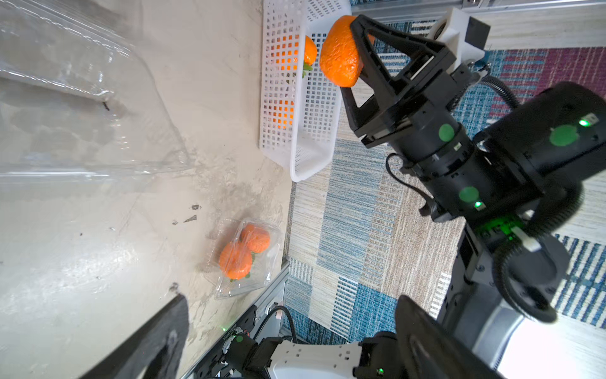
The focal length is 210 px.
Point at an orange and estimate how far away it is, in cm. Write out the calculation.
Location: (236, 257)
Opposite edges: (219, 261), (252, 261)
Apparent span = 252 - 219 = 33 px
Real span ≈ 5.9 cm
Depth = focal length · real span / apparent span = 210 · 5.9 / 33 = 37.5 cm
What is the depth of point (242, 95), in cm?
38.5
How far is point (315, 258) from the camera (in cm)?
73.0
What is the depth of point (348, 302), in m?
0.70
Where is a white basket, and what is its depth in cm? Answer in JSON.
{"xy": [291, 24], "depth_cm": 34.2}
